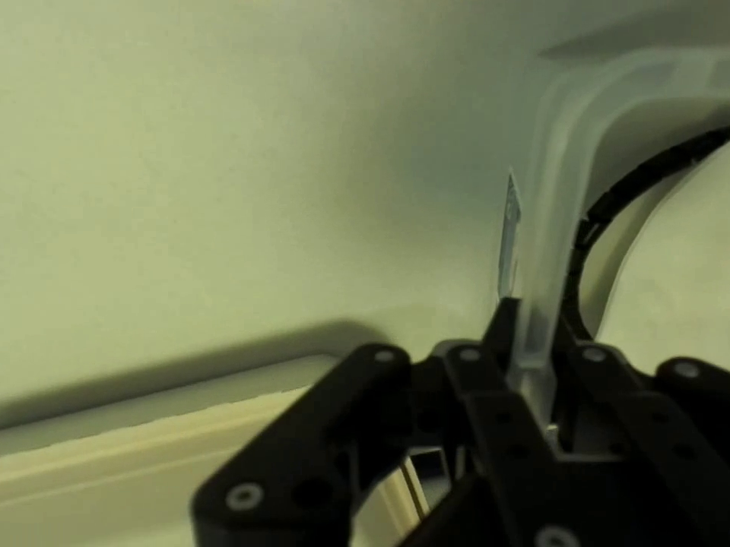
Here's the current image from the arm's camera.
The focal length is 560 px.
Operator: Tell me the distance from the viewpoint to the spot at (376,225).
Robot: 23.8 cm
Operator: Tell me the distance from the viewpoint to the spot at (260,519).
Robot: 8.3 cm
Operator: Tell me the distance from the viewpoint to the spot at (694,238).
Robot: 22.1 cm
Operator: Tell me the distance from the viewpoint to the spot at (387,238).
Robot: 24.2 cm
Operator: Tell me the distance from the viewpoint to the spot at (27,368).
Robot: 26.9 cm
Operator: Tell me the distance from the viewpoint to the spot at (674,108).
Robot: 20.1 cm
